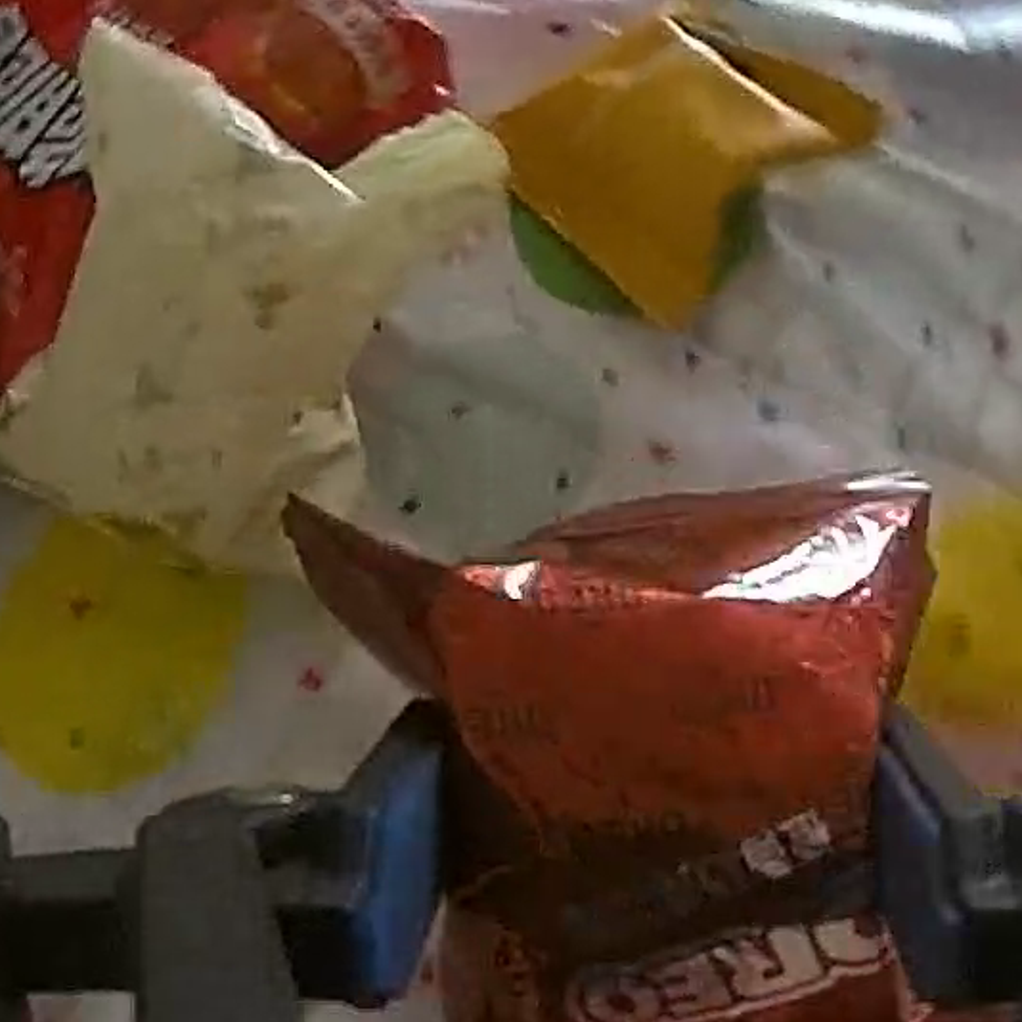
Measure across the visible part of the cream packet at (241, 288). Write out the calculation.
Actual size ≈ 5.8 cm
Edges: (161, 533), (289, 144)
Apparent size = √((289 - 161)² + (533 - 144)²) = 410 px
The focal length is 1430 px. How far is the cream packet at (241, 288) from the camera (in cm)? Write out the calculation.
Depth = focal length · actual size / apparent size = 1430 · 5.8 / 410 = 20.2 cm
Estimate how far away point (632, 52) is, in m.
0.251
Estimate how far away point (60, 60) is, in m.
0.232
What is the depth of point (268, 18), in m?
0.229
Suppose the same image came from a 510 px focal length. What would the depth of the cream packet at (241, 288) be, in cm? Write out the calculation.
Depth = focal length · actual size / apparent size = 510 · 5.8 / 410 = 7.2 cm
